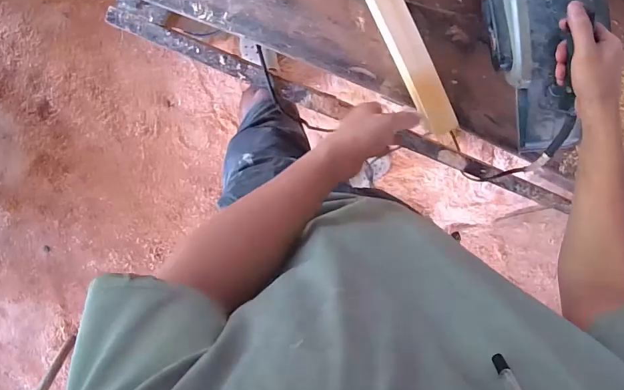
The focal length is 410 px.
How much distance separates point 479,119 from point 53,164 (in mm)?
1402

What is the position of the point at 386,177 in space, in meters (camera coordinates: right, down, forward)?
(0.250, -0.056, 1.358)

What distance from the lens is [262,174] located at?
58.2 cm

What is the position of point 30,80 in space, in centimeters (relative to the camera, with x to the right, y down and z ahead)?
(-104.2, -36.2, 119.3)

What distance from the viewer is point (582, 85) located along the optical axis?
0.370 meters

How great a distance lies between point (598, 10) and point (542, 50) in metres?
0.109

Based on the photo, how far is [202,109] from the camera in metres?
1.276

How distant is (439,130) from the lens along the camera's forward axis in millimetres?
550

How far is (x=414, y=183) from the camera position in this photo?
1.366 m

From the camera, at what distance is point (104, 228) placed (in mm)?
1380

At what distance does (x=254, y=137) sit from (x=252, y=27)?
0.176 metres

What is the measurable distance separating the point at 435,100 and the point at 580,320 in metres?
0.346

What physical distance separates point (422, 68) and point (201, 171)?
985mm

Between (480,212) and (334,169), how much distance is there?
1.093 meters

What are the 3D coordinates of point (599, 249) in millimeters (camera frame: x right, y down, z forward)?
(294, 67, 348)

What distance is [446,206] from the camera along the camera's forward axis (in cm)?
138.6

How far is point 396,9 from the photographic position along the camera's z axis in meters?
0.490

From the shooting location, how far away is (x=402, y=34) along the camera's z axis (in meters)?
0.504
